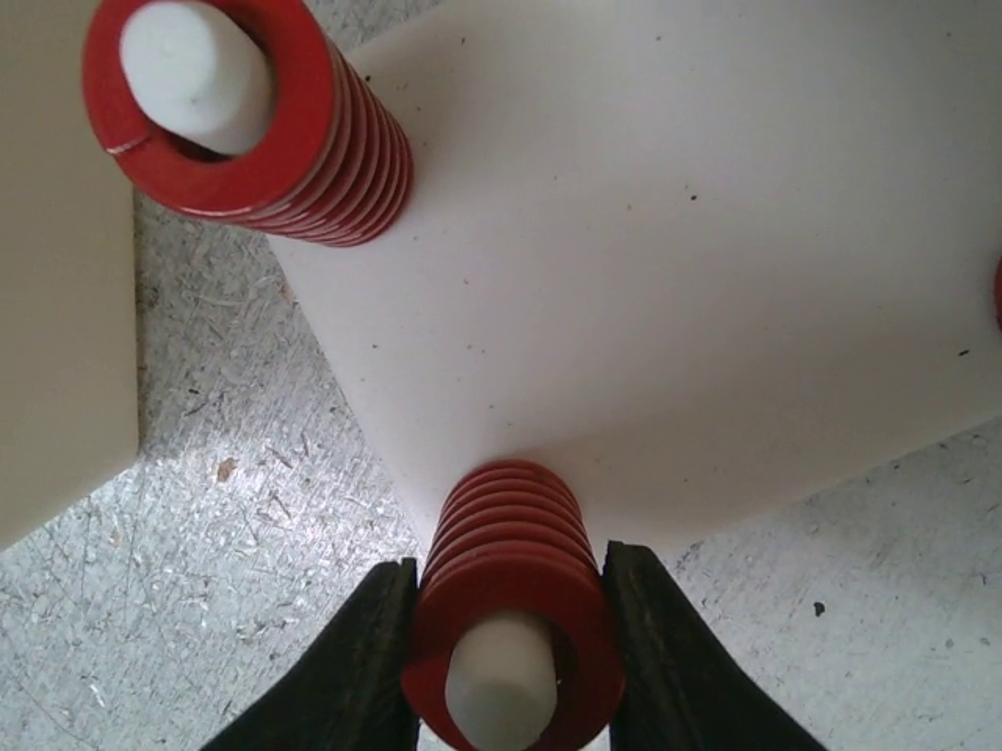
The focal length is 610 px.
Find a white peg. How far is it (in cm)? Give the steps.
Pixel: (498, 689)
Endpoints: (446, 681), (555, 681)
Size in pixels = 555 − 446 = 109 px
Real size ≈ 1.3 cm
Depth = focal length × real size / size in pixels = 610 × 1.3 / 109 = 7.3 cm
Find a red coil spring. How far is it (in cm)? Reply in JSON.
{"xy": [509, 571], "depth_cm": 7.7}
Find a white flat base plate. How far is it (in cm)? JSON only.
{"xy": [705, 235], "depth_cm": 12.2}
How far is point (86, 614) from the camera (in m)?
0.152
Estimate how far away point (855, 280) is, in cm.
12.2
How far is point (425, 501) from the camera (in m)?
0.131
